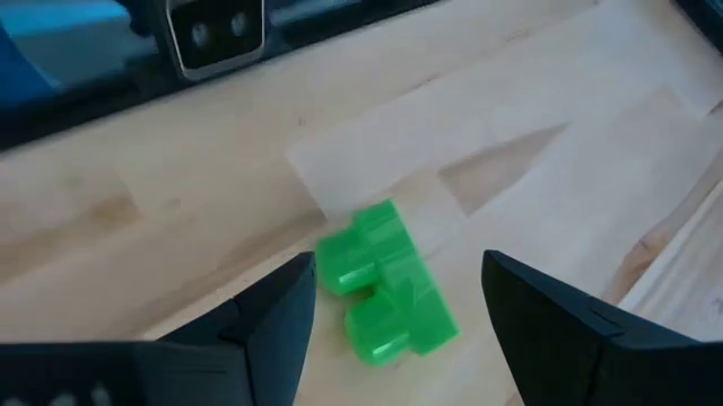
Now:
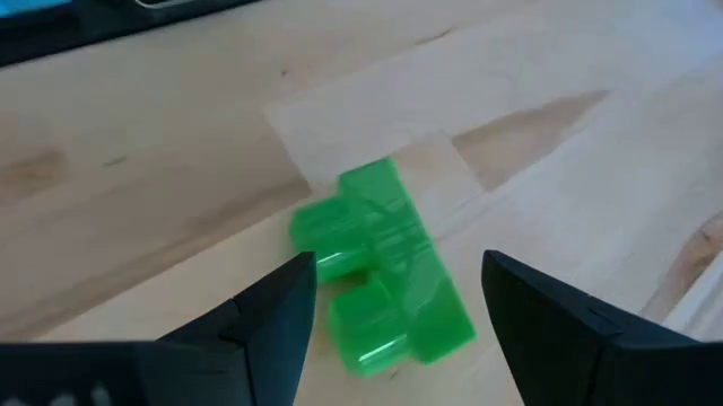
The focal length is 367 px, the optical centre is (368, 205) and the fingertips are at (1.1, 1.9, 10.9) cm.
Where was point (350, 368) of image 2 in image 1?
[363, 361]
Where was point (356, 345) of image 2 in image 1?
[368, 344]
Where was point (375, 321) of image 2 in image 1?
[382, 324]
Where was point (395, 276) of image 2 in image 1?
[396, 288]
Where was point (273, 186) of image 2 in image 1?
[296, 216]
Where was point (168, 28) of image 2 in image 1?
[207, 87]
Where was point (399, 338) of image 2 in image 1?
[400, 337]
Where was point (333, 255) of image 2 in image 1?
[349, 274]
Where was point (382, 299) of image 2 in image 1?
[386, 306]
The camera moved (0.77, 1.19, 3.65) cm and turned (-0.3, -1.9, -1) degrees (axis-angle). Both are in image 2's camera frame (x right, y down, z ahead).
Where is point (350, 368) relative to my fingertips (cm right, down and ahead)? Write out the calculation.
Same point in image 1: (363, 361)
Lens distortion: small
With the camera's turn undone = (363, 361) rotated by (0.3, 1.9, 1) degrees = (372, 359)
Shift in x = 372 − 350 = 22 px
Pixels from centre = 372 − 368 = 4 px
Depth = (focal length × move right − pixels from centre × move ahead) ÷ shift = (367 × 0.77 − 4 × 3.65) ÷ 22 = (282.59 − 14.6) ÷ 22 = 267.99 ÷ 22 = 12.2 cm
Right of the camera = (x − centre x) × depth ÷ focal length = (350 − 368) × 12.2 ÷ 367 = -0.6 cm
Down from the camera = (y − centre y) × depth ÷ focal length = (368 − 205) × 12.2 ÷ 367 = 5.4 cm
From the fingertips = (right, down, depth) − fingertips = (-0.6, 5.4, 12.2) − (1.1, 1.9, 10.9) = (-1.7, 3.5, 1.3) cm
Between the fingers? no
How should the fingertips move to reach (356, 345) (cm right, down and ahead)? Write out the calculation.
Same point in image 1: (368, 344)
Lens distortion: small
With the camera's turn undone = (368, 344) rotated by (0.3, 1.9, 1) degrees = (378, 342)
Shift in x = 378 − 356 = 22 px
Pixels from centre = 378 − 368 = 10 px
Depth = (focal length × move right − pixels from centre × move ahead) ÷ shift = (367 × 0.77 − 10 × 3.65) ÷ 22 = (282.59 − 36.5) ÷ 22 = 246.09 ÷ 22 = 11.2 cm
Right of the camera = (x − centre x) × depth ÷ focal length = (356 − 368) × 11.2 ÷ 367 = -0.4 cm
Down from the camera = (y − centre y) × depth ÷ focal length = (345 − 205) × 11.2 ÷ 367 = 4.3 cm
From the fingertips = (right, down, depth) − fingertips = (-0.4, 4.3, 11.2) − (1.1, 1.9, 10.9) = (-1.5, 2.4, 0.3) cm
Between the fingers? no
